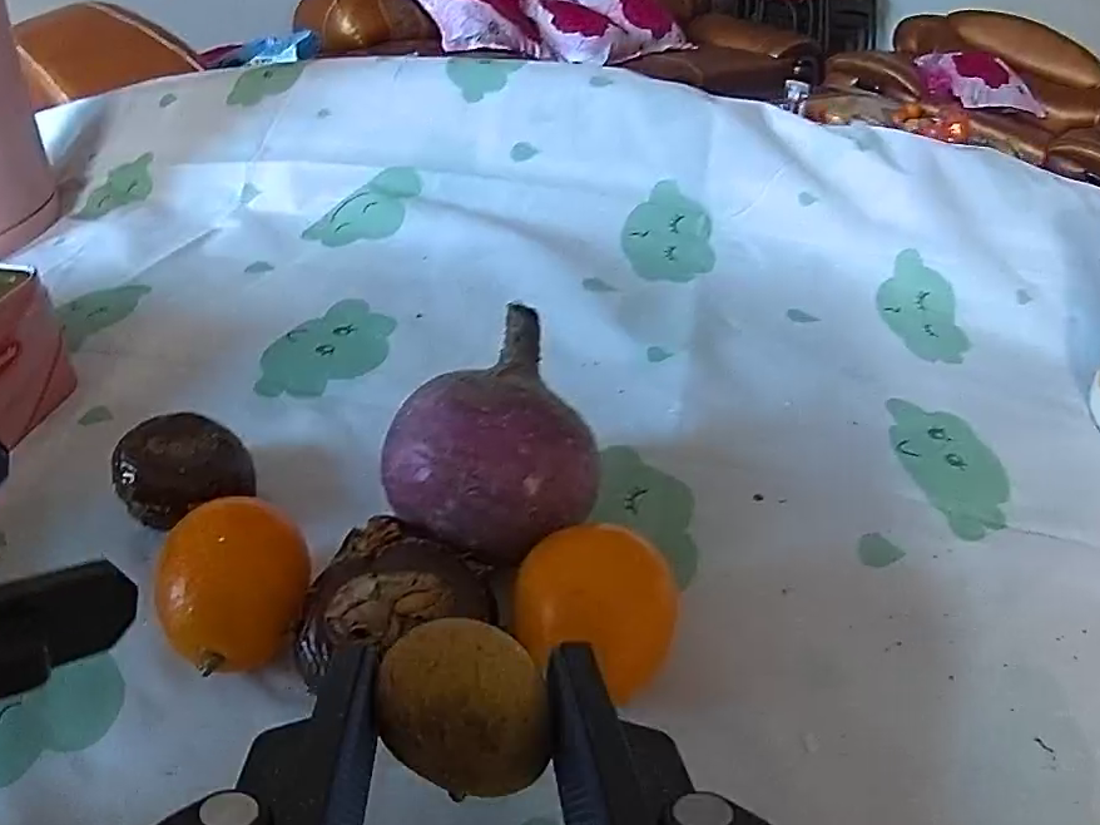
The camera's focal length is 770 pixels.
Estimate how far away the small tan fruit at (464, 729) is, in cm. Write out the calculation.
True size ~ 2.7 cm
Edges: (456, 620), (469, 798)
Size in the image = sqrt((469 - 456)**2 + (798 - 620)**2) = 178 px
Depth = focal length * true size / size in the image = 770 * 2.7 / 178 = 11.7 cm
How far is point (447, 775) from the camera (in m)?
0.107
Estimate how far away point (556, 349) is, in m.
0.268
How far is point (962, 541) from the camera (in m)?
0.187
